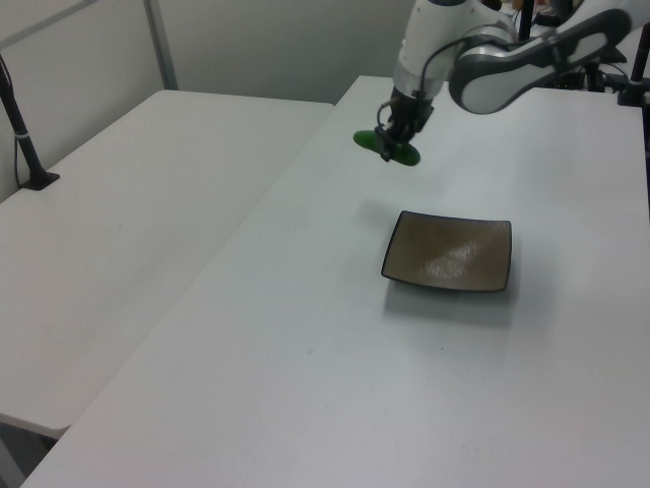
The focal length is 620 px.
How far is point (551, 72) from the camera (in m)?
0.90
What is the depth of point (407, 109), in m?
1.09
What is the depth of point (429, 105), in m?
1.09
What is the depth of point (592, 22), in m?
0.84
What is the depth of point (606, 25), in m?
0.84
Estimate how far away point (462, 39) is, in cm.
97.6
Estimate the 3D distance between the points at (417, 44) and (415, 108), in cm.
13.3
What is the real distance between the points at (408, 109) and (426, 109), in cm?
3.3
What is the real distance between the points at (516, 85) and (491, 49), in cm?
6.8
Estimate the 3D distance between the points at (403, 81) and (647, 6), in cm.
37.1
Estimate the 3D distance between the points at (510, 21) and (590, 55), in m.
0.16
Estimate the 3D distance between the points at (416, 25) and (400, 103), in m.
0.16
